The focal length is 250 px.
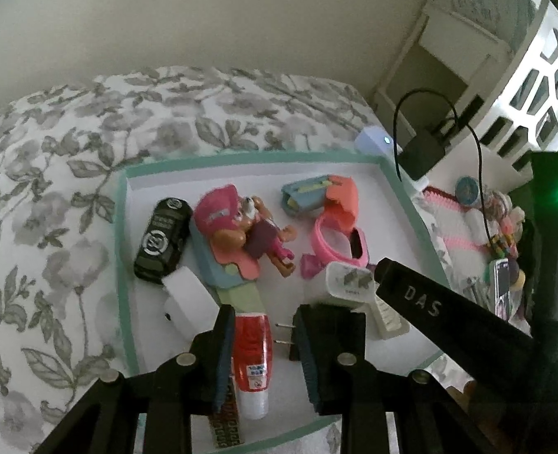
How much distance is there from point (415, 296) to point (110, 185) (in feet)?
0.853

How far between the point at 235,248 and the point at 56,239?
6.81 inches

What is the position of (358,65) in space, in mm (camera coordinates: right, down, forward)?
(176, -354, 454)

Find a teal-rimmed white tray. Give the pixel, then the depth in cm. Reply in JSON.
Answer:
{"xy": [122, 253], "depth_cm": 16.1}

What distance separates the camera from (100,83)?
28.6 cm

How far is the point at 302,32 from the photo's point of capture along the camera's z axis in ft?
1.236

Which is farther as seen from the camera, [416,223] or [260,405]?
[416,223]

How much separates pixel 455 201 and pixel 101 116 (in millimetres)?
579

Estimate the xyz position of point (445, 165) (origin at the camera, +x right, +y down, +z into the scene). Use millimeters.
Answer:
(271, -104, 340)

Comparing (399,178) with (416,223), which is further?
(399,178)

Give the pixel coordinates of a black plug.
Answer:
(330, 327)

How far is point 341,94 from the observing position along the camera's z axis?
422 mm

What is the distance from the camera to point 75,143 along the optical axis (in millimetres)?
218

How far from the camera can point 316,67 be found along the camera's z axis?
1.476 ft

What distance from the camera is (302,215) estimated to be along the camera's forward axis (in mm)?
244

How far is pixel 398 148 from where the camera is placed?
1.061 ft

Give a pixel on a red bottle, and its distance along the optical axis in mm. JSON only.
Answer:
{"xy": [252, 348], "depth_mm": 145}

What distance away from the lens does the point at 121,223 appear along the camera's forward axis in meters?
0.170

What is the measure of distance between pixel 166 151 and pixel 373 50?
0.478 meters

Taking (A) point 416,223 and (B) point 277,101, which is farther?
(B) point 277,101
